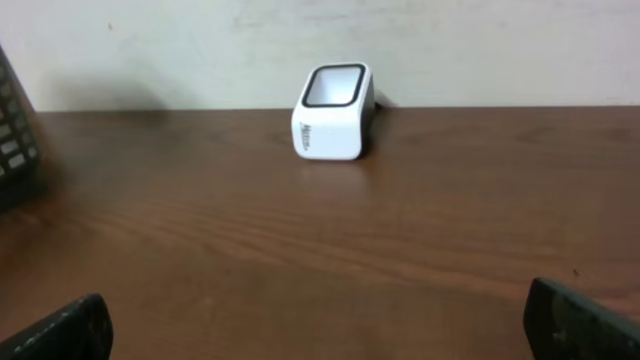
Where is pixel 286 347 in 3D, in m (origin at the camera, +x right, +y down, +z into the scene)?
(-0.023, 0.119, 0.292)

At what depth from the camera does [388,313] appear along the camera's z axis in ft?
1.001

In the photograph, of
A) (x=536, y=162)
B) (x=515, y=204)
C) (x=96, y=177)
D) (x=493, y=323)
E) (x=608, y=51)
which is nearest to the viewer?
(x=493, y=323)

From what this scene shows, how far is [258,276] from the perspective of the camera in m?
0.359

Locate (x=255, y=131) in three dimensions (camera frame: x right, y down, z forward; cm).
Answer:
(-10.0, -7.4, 63.1)

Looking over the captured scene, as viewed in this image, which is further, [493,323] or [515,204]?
[515,204]

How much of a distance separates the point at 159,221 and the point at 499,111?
0.453m

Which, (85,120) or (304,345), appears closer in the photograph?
(304,345)

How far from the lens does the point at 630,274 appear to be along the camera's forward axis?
11.87 inches

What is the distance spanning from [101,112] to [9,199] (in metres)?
0.355

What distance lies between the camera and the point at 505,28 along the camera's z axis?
1.700ft

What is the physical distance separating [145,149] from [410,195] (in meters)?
0.431

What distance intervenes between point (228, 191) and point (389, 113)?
0.874 feet

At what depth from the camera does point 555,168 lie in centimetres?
42.6

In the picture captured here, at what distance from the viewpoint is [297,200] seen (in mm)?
453

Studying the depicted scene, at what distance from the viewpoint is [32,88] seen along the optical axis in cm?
91.4

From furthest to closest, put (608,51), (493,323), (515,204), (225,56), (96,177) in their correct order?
(225,56) → (96,177) → (608,51) → (515,204) → (493,323)

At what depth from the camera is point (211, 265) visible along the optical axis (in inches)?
15.04

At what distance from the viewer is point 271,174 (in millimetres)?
509

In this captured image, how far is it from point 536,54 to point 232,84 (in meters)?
0.468

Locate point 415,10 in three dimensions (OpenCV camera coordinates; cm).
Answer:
(12.6, -22.4, 54.5)

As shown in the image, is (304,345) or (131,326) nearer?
(304,345)

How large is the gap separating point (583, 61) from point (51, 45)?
0.934 m
